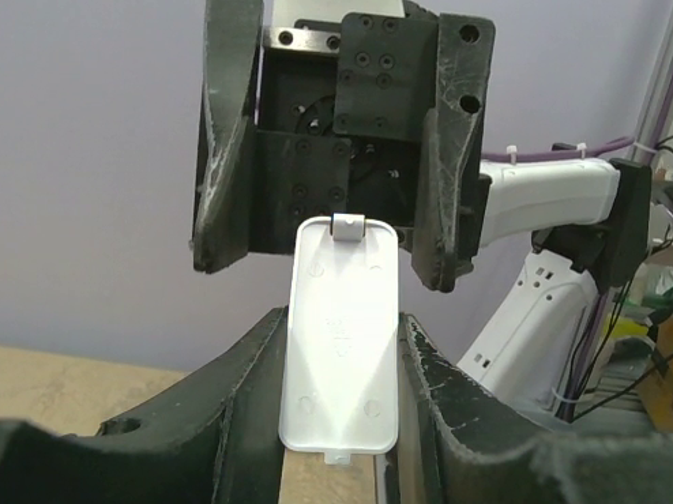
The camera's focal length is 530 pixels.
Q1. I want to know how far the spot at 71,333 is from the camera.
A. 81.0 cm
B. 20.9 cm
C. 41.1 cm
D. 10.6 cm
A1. A

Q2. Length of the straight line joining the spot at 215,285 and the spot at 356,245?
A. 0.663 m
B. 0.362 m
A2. A

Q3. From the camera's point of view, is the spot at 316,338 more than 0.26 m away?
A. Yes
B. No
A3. B

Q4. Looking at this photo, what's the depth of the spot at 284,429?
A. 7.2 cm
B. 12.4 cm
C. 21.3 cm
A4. B

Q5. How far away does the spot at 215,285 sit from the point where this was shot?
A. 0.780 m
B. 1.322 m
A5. A

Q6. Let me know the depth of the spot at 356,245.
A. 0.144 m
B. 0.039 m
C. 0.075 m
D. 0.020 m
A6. A

